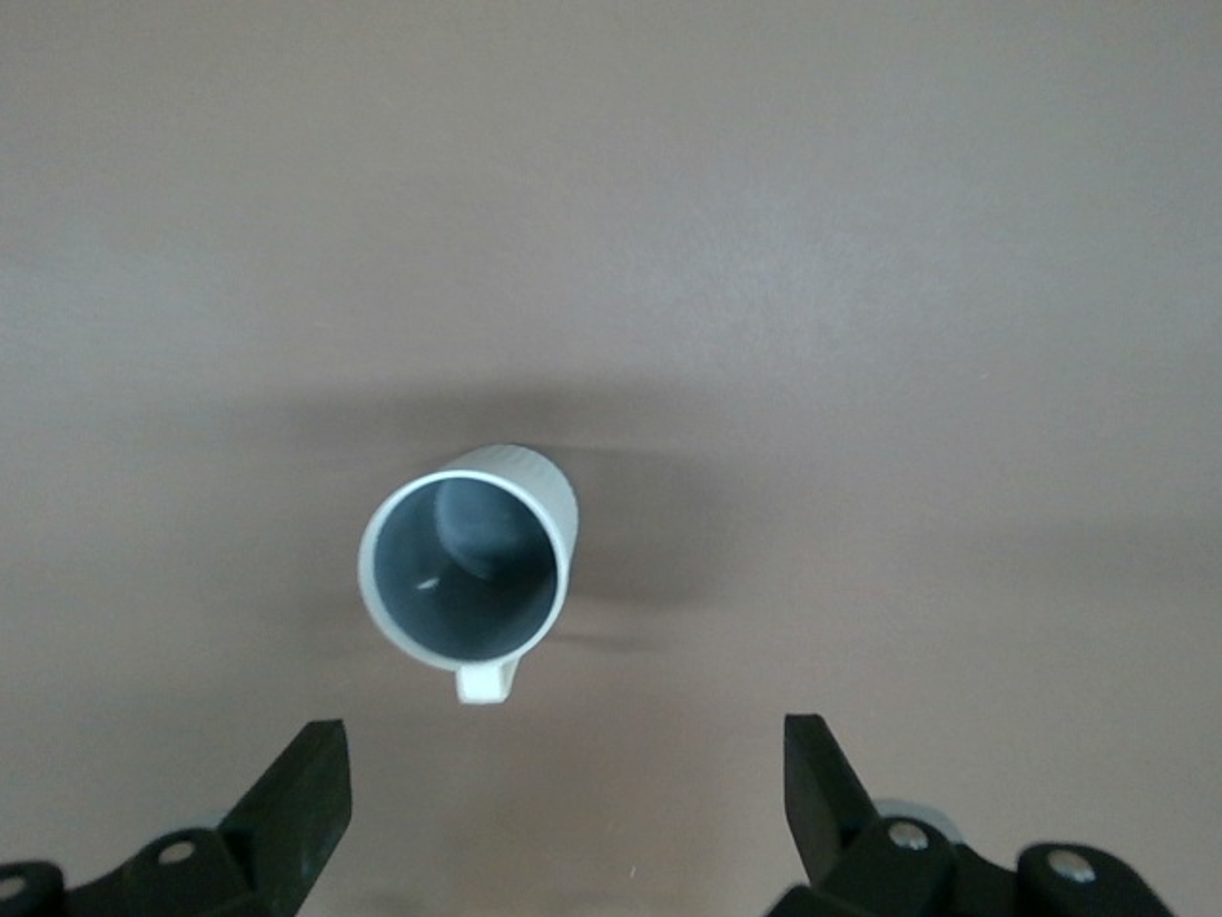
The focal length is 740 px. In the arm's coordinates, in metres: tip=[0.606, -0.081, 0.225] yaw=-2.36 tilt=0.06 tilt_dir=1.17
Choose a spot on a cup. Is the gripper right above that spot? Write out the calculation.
Cup: at (464, 558)
Where the gripper would land: (615, 516)
Error right in the image: about -0.080 m
Error up in the image: about -0.024 m
Image right, in the arm's axes = (cos(yaw), sin(yaw)) = (cos(-2.36), sin(-2.36)) = (-0.710, -0.704)
Image up, in the arm's axes = (-sin(yaw), cos(yaw)) = (0.704, -0.710)
Move = error right * image right + error up * image up = -0.080 * (-0.710, -0.704) + (-0.024) * (0.704, -0.710) = (0.040, 0.073) m
New position = tip + move = (0.606, -0.081) + (0.040, 0.073) = (0.646, -0.008) m
Distance to move = sqrt(0.040^2 + 0.073^2) = 0.083 m
Lined up (within 0.02 m)? 0.083 >= 0.02, so no
